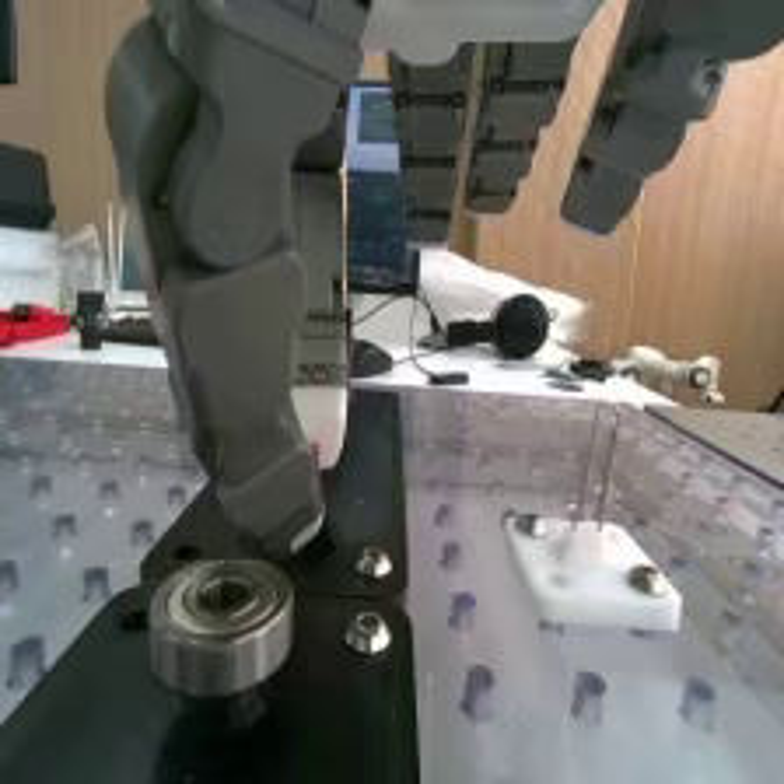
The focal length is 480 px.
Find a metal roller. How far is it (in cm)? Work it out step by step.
Pixel: (218, 621)
Edge pixels: (148, 633), (292, 633)
Apparent span = 292 - 148 = 144 px
Real span: about 2.3 cm
Distance = focal length * real span / apparent span = 480 * 2.3 / 144 = 7.7 cm
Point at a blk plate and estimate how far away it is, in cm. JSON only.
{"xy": [351, 719], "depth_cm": 8.4}
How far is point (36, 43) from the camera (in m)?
2.560
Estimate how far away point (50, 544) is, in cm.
14.2
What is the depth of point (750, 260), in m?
2.596
